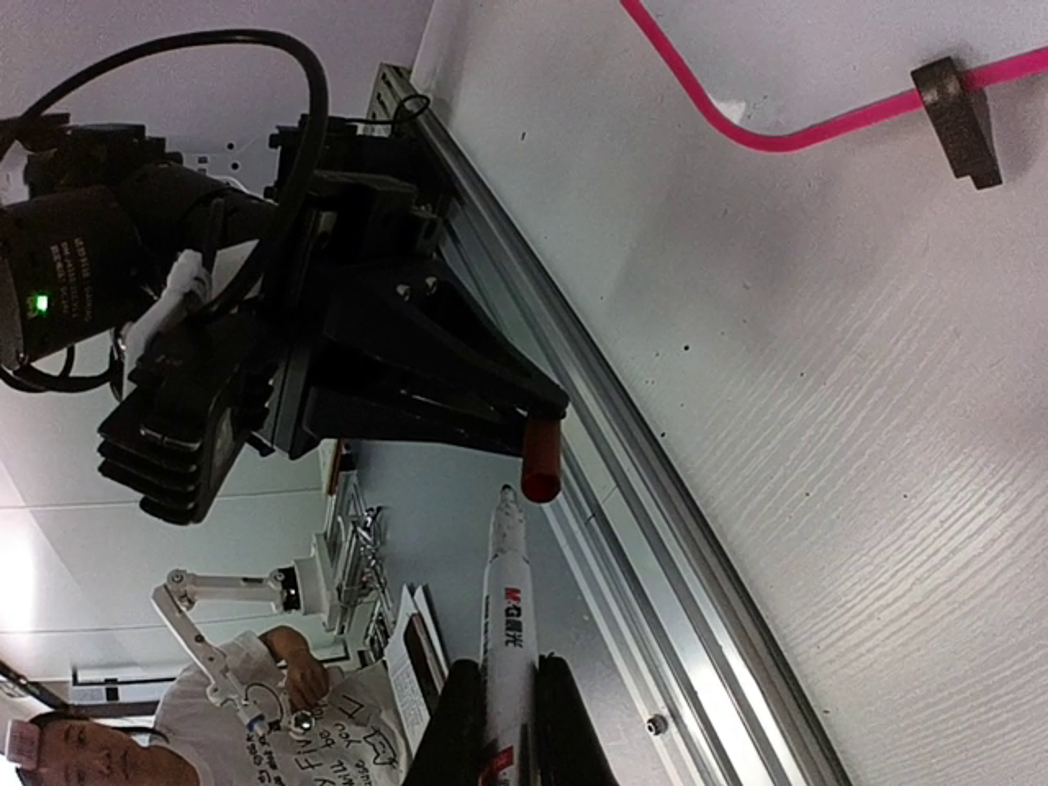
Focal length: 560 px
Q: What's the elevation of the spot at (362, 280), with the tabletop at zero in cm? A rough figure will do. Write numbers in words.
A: Sixteen centimetres
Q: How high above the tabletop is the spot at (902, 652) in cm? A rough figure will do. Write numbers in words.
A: Zero centimetres
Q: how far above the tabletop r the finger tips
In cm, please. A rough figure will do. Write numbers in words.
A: Fifteen centimetres
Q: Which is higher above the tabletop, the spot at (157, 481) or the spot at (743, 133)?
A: The spot at (157, 481)
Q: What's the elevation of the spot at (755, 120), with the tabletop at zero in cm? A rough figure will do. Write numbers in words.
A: Six centimetres
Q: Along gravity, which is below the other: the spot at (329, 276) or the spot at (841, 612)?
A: The spot at (841, 612)
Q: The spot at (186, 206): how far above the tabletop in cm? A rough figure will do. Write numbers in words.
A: Twenty-two centimetres
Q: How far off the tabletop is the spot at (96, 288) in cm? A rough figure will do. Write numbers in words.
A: Twenty-five centimetres
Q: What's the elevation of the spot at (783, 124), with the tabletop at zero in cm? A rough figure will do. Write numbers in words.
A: Five centimetres
